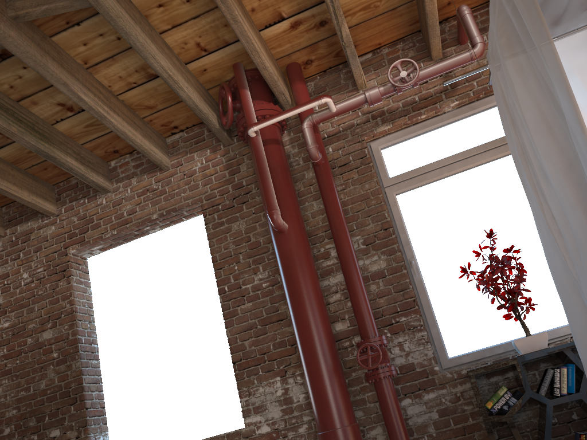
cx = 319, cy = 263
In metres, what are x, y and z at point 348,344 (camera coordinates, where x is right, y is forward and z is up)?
(0.21, 3.51, -0.56)

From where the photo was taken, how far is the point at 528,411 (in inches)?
122

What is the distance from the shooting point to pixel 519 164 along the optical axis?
2114 mm

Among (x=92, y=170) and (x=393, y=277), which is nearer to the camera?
(x=393, y=277)

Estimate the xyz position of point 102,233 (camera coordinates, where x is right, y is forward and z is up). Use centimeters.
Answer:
(-184, 431, 26)

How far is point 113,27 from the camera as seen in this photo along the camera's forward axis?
9.52 feet

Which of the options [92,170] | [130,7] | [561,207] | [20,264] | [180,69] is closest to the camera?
[561,207]

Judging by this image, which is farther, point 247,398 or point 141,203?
point 141,203

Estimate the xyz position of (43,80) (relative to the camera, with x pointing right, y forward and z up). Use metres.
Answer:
(-1.89, 3.47, 1.26)

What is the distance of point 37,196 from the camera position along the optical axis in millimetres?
4340

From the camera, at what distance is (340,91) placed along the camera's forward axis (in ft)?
13.1

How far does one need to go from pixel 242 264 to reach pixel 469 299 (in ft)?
5.55

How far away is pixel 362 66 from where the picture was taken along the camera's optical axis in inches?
156

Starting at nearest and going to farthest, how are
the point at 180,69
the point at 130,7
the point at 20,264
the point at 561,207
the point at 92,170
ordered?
the point at 561,207 → the point at 130,7 → the point at 180,69 → the point at 92,170 → the point at 20,264

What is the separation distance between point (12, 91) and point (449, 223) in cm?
319

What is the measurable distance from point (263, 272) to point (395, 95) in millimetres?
1665

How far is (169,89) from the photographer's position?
3.82 metres

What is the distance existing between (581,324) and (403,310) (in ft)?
5.21

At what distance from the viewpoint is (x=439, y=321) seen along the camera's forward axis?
11.4ft

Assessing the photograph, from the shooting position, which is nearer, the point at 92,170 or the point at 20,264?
the point at 92,170

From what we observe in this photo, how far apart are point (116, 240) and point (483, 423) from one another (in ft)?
10.8

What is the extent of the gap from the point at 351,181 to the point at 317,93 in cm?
83

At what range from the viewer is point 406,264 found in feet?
11.9
